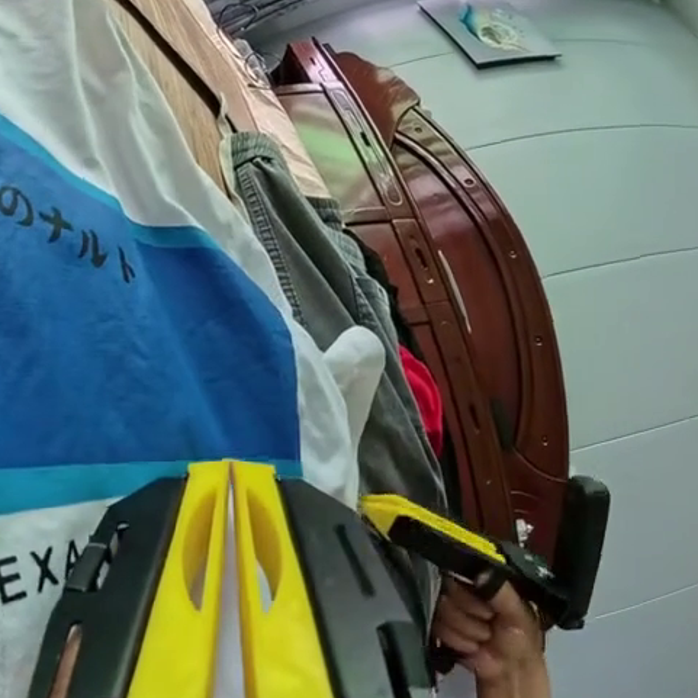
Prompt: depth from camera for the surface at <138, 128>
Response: roughly 274 mm

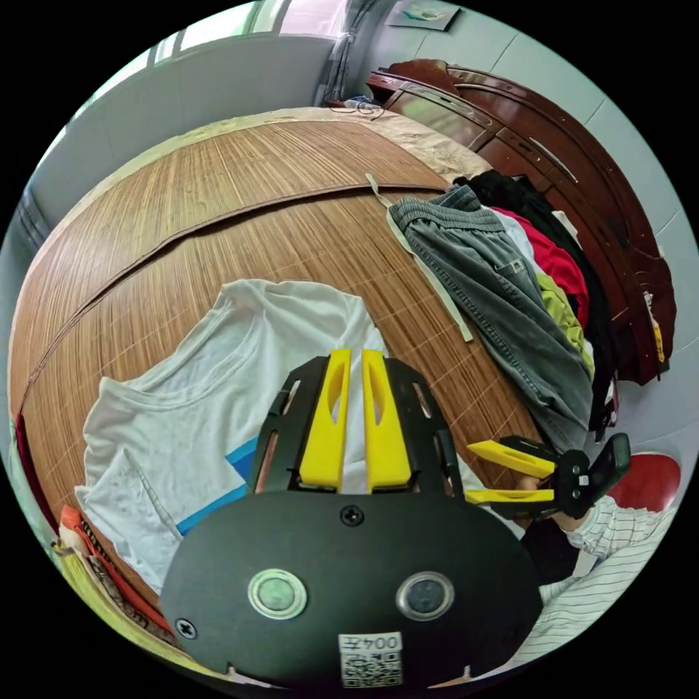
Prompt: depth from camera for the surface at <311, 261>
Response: roughly 384 mm

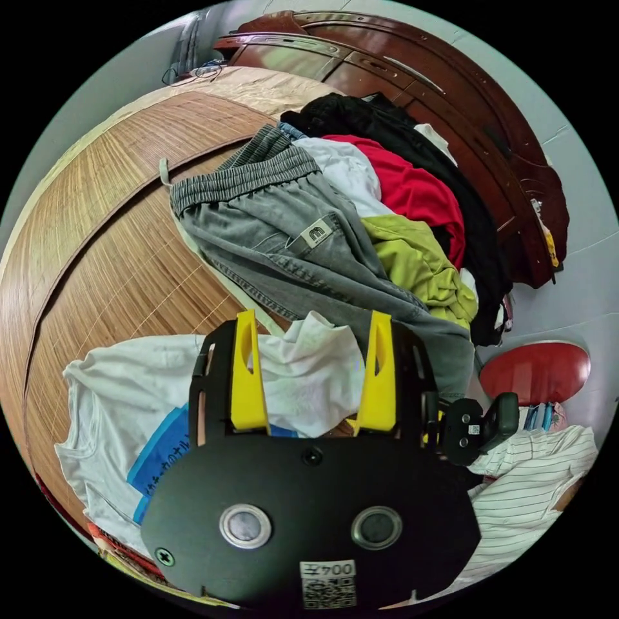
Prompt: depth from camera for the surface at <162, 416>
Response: roughly 244 mm

